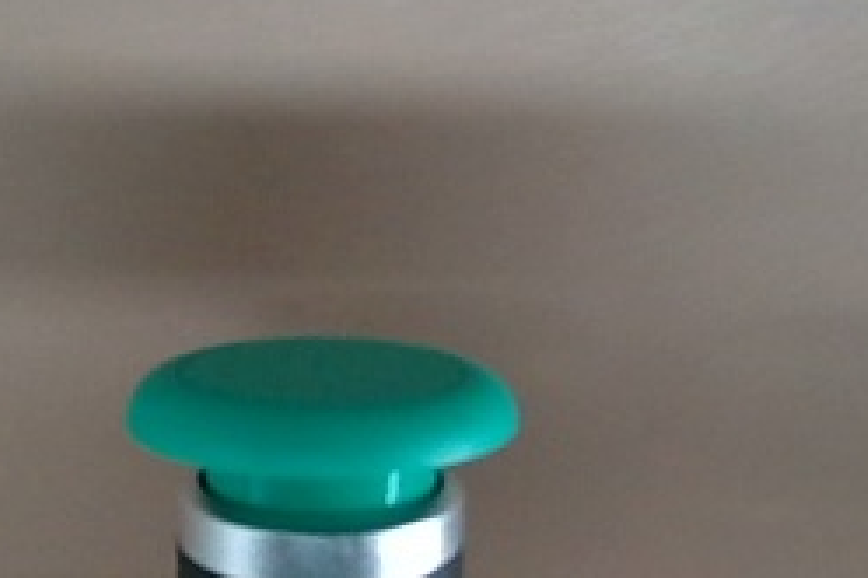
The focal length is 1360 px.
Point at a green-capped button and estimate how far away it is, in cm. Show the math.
Location: (320, 436)
Edge pixels: (131, 434), (512, 434)
Size in the image = 512 - 131 = 381 px
Actual size ≈ 3.8 cm
Depth = focal length · actual size / size in the image = 1360 · 3.8 / 381 = 13.6 cm
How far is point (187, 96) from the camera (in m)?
0.222
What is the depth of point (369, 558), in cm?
12.8
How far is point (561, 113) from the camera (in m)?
0.221
